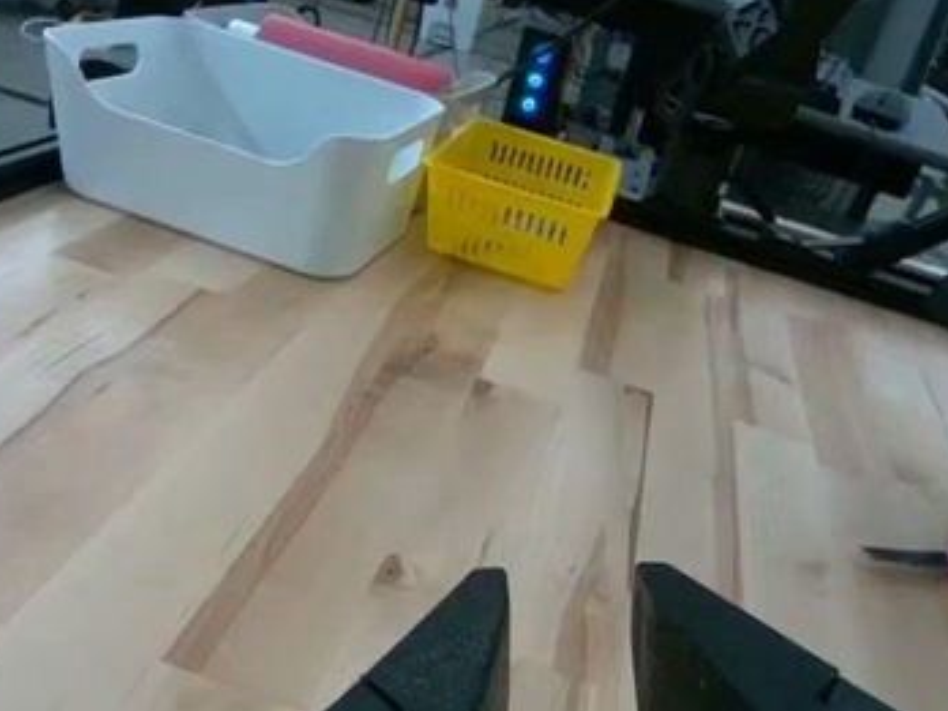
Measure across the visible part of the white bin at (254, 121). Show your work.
Actual span ≈ 20.1 cm
Edges: (53, 83), (413, 200)
Apparent span = √((413 − 53)² + (200 − 83)²) = 379 px
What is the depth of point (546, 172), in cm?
64.1
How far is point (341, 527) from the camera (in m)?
0.32
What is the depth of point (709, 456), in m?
0.43
